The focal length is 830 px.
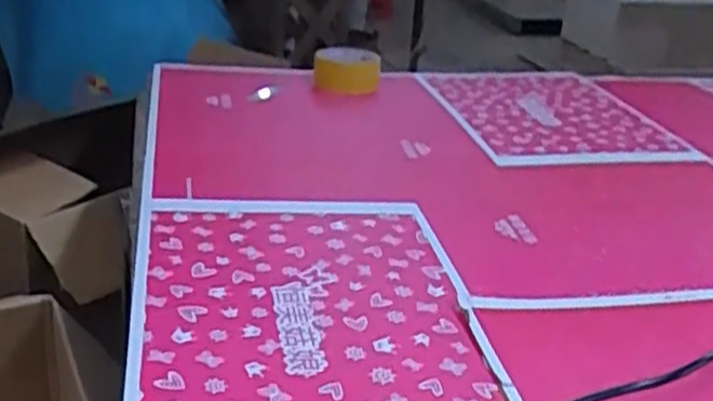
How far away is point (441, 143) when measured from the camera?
45.10 inches

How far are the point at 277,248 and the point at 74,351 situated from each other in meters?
0.275

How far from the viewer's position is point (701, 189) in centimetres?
96.5

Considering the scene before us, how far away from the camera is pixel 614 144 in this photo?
1154 mm

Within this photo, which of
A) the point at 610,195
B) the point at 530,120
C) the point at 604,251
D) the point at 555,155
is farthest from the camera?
the point at 530,120

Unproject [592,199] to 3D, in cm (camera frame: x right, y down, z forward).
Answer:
(27.4, -0.1, 96.7)

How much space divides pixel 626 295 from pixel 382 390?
28.8 centimetres

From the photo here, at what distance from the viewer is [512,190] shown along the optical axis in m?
0.982

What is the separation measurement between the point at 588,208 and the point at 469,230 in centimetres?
14.9

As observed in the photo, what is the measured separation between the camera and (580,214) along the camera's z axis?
92.5cm

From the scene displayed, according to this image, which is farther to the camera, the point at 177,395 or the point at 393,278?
the point at 393,278

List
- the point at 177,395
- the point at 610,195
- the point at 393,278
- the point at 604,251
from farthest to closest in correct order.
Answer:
the point at 610,195, the point at 604,251, the point at 393,278, the point at 177,395

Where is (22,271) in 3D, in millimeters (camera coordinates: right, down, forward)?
(-464, 99, 1142)

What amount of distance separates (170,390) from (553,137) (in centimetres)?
77.7

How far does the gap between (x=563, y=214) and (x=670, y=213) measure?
11.3 cm

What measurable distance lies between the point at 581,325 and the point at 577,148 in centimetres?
47.7

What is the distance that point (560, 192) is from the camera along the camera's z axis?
38.87 inches

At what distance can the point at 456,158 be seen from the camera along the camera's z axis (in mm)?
1113

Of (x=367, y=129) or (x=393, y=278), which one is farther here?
(x=367, y=129)

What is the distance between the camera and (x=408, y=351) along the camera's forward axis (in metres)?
0.646

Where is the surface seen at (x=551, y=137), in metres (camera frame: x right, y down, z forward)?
(0.278, -0.089, 1.184)

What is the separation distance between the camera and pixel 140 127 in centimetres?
131.9

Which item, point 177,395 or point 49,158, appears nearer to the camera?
point 177,395
